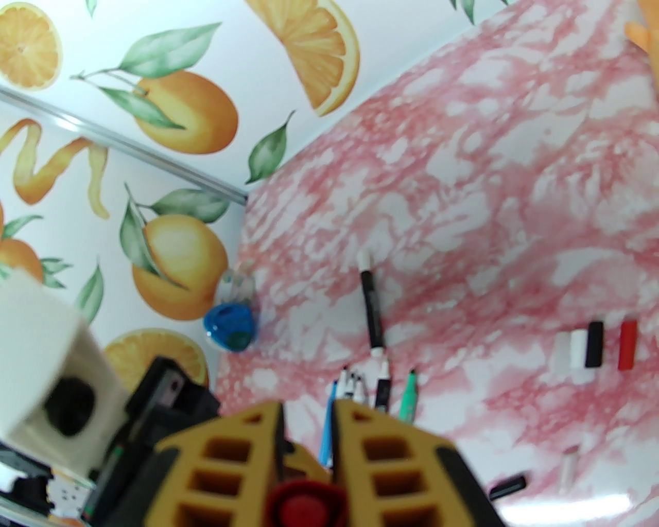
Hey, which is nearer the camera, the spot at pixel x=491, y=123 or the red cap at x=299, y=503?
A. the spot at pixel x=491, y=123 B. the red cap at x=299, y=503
B
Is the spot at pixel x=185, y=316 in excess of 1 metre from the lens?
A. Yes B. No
B
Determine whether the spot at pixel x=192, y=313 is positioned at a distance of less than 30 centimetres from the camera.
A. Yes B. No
B
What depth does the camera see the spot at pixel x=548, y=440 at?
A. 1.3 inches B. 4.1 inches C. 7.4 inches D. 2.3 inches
C
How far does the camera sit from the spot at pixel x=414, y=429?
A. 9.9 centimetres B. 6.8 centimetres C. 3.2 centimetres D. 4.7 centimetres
B
